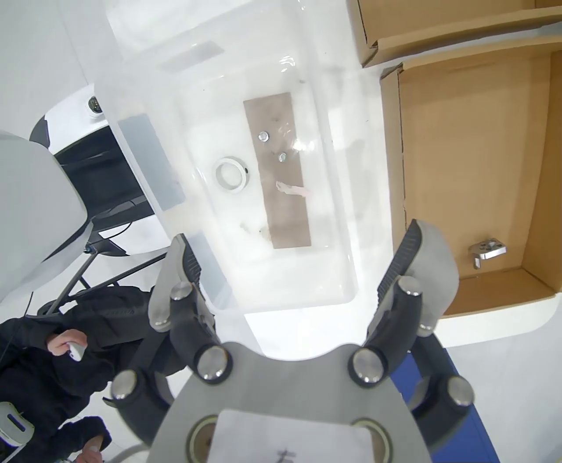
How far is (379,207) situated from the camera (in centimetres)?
30.2

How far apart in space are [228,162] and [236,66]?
113 millimetres

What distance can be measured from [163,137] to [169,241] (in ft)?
2.058

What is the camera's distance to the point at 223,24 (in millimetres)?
222

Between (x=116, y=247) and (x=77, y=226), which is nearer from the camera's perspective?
(x=77, y=226)

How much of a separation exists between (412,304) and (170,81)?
334 mm

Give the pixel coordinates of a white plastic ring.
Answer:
[231,174]

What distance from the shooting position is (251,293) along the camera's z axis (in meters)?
0.386

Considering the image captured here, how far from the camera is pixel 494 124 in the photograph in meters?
0.239

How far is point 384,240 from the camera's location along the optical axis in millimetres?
324

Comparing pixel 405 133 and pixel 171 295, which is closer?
pixel 171 295

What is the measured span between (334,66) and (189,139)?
0.203m

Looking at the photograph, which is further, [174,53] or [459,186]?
[459,186]

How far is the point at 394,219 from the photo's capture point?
0.933 feet

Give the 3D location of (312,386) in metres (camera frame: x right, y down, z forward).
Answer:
(0.006, 0.044, 0.054)

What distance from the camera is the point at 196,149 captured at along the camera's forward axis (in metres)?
0.284

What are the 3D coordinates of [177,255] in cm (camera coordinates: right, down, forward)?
(-5.6, 1.7, 10.3)

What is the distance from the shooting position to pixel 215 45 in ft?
0.760

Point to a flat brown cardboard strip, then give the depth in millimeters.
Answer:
(282,197), 304 millimeters
